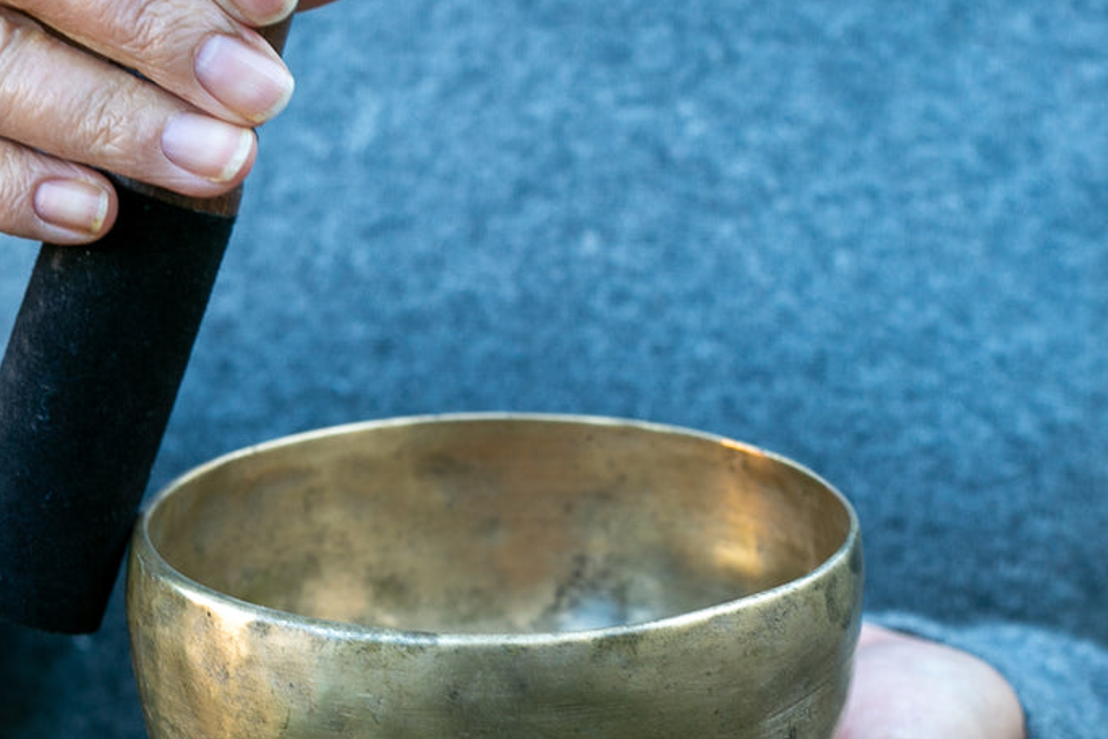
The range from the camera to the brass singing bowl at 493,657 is 47.8 centimeters.
